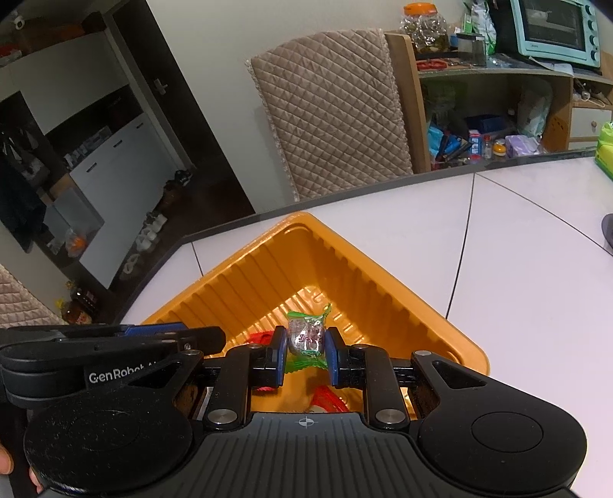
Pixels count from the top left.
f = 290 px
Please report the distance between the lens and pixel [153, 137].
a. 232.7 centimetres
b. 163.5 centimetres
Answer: a.
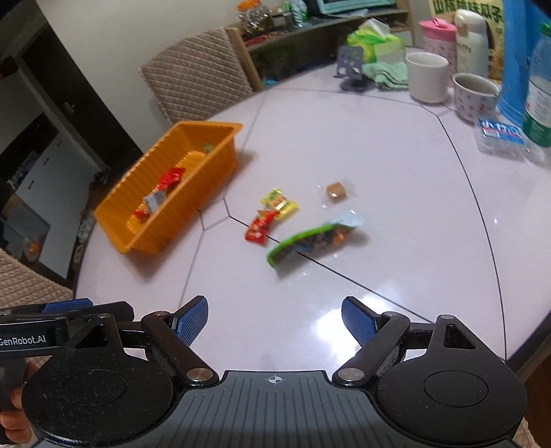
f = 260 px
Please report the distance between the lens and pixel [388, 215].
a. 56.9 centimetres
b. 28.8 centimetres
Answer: b.
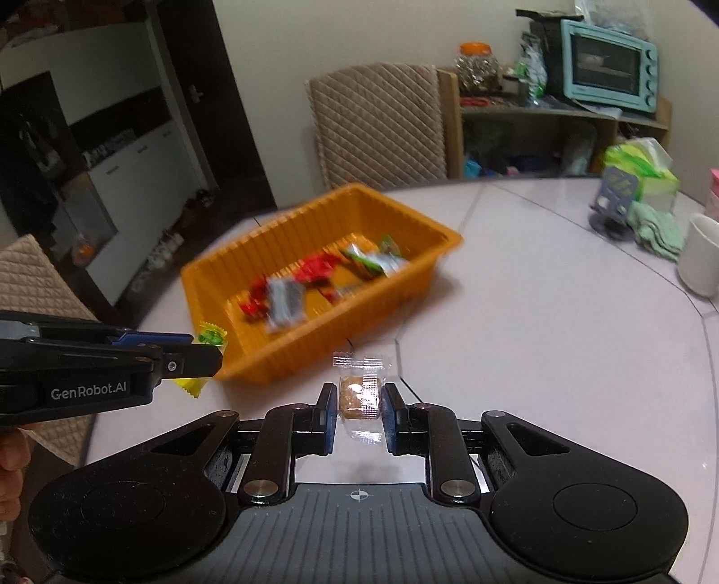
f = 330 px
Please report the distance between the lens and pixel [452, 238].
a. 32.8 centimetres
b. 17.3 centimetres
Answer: a.
